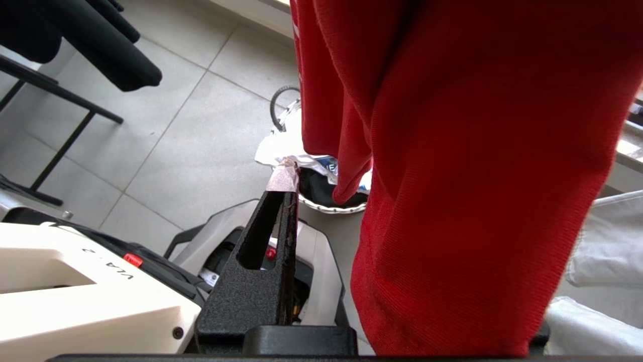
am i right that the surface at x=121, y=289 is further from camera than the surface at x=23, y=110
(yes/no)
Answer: No.
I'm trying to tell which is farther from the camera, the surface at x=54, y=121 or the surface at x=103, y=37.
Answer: The surface at x=54, y=121.
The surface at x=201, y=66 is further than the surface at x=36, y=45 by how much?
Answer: 60 cm.
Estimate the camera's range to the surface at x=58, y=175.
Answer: 131 cm.
